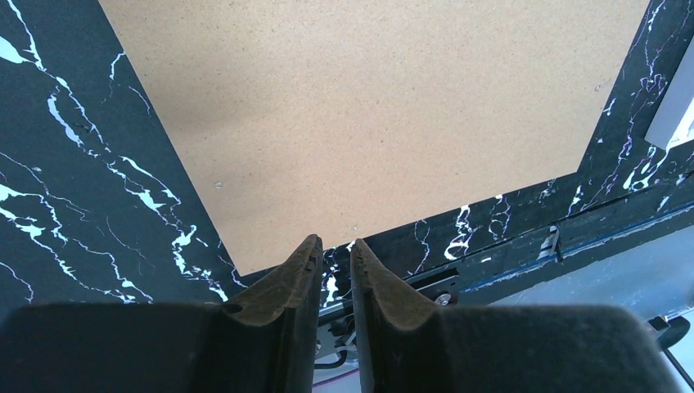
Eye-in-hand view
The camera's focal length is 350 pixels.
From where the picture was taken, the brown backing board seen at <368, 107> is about 21.3 centimeters away.
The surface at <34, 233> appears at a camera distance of 20.4 centimeters.
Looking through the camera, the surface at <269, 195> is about 23.3 centimeters away.
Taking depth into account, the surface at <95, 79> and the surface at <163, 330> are 17.7 centimeters apart.
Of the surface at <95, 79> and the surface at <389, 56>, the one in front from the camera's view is the surface at <95, 79>.
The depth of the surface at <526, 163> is 29.1 centimeters.
